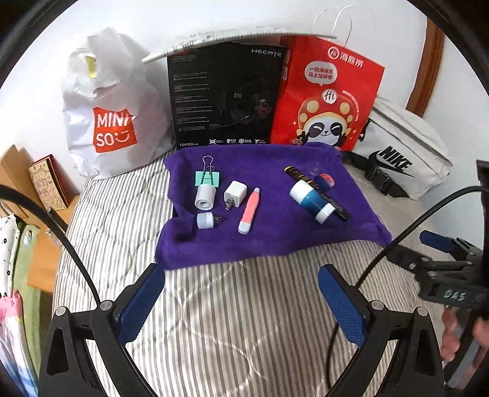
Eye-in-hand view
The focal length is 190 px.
Input: Longest visible extent of the white plug adapter, in cm? Number only.
Output: 4.7
Input: Let me know the depth of the purple towel. [cm] Number only.
Output: 23.2
Input: Tell me: the mint-green binder clip or the white Miniso plastic bag, which is nearer the camera?
Output: white Miniso plastic bag
Input: Depth comparison between the black Hecate headset box and the small pale-blue plug: which is farther?
Output: black Hecate headset box
Input: Give your best guess for how wide the white plug adapter is. [cm] Number only.
Output: 3.0
